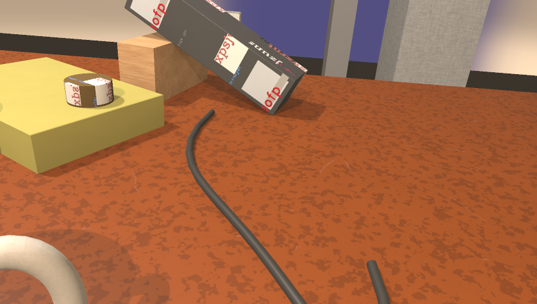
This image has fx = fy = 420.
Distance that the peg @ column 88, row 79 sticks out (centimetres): 1.9
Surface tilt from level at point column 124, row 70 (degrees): 90
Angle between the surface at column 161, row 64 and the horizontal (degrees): 90
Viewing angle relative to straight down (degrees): 64
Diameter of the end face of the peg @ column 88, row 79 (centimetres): 3.9
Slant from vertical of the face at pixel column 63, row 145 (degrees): 0
